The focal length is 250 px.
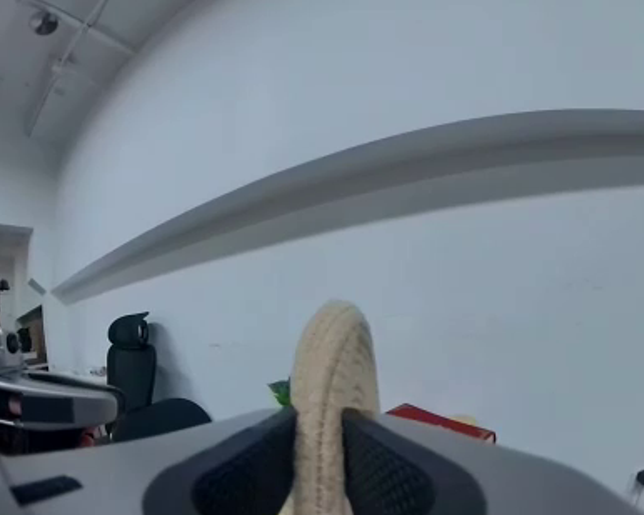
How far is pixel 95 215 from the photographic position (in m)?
1.252

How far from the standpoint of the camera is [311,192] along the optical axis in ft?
2.788

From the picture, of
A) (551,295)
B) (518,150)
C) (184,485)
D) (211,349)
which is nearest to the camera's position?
(184,485)

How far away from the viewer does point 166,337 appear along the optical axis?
1100 millimetres

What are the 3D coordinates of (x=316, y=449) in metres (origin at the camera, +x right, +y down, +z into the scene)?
(-0.002, 0.078, 0.086)

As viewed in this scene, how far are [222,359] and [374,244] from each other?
2.451 ft

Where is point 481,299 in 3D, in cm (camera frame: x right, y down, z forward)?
(43.5, 10.6, 61.6)

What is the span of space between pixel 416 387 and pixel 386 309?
24.9 cm

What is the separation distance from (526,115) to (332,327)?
2.424 ft

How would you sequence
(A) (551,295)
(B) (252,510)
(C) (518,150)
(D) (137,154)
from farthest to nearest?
(D) (137,154) → (C) (518,150) → (A) (551,295) → (B) (252,510)

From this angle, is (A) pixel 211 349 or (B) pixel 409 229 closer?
(B) pixel 409 229

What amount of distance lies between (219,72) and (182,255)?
32.09 inches

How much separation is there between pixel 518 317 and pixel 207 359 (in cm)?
113.5

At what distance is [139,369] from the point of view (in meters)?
0.909

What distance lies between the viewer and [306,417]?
0.091 meters

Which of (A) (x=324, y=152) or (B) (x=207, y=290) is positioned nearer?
(A) (x=324, y=152)

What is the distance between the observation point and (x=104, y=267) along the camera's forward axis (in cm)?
136.2

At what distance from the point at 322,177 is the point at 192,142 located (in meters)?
0.557

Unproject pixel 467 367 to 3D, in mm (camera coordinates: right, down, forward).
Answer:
(408, 298, 603)

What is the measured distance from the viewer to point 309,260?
2.706ft

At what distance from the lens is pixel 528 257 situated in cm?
58.0

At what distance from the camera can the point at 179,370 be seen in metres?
1.045
